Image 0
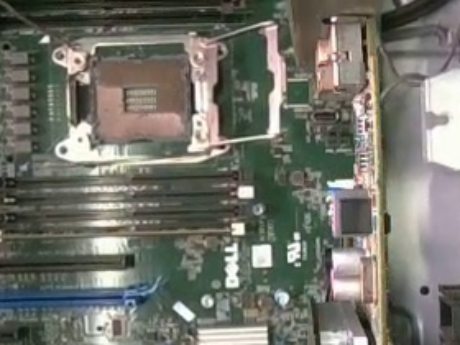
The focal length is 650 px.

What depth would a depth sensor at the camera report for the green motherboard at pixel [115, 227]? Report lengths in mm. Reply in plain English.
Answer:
It's roughly 393 millimetres from the lens.
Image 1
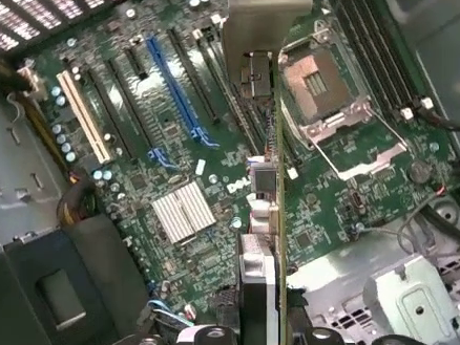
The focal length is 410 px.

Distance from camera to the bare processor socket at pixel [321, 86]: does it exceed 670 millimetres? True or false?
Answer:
False
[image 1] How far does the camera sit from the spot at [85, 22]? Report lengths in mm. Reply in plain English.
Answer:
It's about 372 millimetres away.
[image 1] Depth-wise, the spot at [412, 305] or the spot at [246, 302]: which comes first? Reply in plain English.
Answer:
I'd say the spot at [246, 302].
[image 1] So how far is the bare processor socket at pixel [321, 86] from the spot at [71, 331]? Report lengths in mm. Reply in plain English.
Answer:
The distance is about 280 millimetres.
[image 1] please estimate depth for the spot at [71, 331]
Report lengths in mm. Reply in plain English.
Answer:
Roughly 238 millimetres from the viewpoint.
